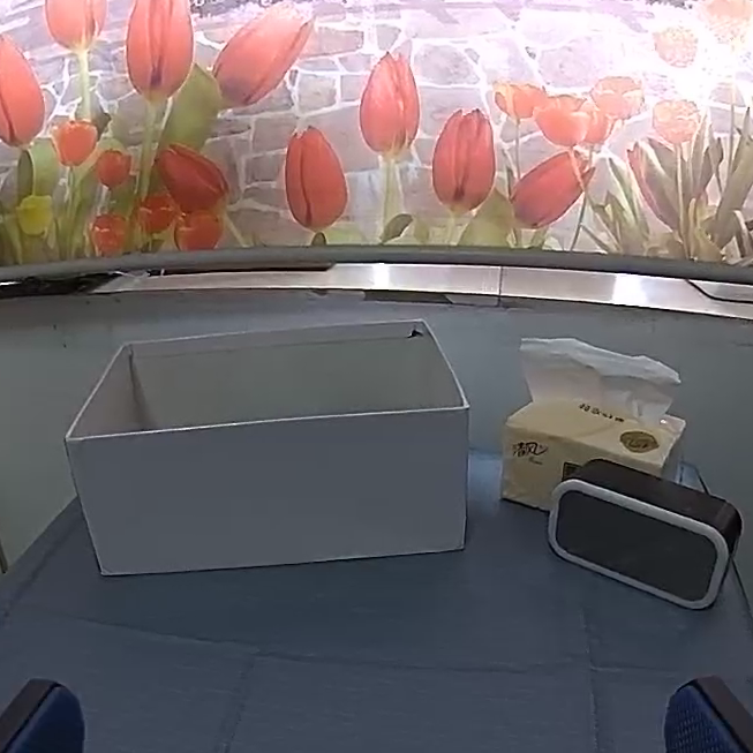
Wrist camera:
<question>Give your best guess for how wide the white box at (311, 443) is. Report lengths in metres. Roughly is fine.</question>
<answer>My estimate is 0.28 metres.</answer>
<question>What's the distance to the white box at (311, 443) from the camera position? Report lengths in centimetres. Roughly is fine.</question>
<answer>Around 48 centimetres.</answer>
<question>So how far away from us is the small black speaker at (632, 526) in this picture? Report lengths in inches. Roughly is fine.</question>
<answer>Depth: 18 inches.</answer>
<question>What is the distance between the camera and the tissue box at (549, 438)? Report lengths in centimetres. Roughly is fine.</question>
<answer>About 54 centimetres.</answer>
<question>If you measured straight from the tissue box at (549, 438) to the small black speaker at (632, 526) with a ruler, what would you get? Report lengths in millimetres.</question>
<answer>Just about 105 millimetres.</answer>
